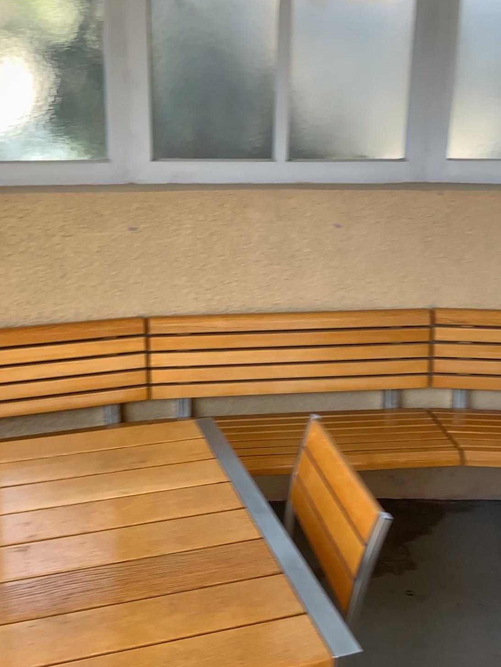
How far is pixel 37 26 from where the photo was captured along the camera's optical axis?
2447 millimetres

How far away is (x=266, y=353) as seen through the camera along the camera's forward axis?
2736 millimetres

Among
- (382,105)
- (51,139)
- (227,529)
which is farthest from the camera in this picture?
(382,105)

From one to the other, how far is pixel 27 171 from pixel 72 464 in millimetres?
1183

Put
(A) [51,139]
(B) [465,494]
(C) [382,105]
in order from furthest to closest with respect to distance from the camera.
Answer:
(B) [465,494], (C) [382,105], (A) [51,139]

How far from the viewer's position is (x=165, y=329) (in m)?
2.64

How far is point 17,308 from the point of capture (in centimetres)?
255

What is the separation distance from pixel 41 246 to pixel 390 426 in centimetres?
137

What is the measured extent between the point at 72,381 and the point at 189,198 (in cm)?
77

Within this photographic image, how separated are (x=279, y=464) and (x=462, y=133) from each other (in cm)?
146

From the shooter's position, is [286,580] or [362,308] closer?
[286,580]

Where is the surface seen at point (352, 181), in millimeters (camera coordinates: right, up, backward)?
(374, 559, -2682)

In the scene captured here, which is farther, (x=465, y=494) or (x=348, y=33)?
(x=465, y=494)

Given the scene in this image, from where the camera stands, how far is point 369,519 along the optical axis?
5.06 feet

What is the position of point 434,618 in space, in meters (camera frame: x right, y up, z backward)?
(0.58, -0.89, -2.38)

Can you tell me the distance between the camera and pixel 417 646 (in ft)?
7.44

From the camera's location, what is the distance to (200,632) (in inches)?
49.2

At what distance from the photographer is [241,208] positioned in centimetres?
265

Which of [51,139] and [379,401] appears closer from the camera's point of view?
[51,139]

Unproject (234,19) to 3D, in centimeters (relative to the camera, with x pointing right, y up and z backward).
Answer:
(-6, 114, -259)

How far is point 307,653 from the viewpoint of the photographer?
1.22 m

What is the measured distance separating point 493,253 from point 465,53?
76 cm

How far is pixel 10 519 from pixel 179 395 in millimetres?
1207
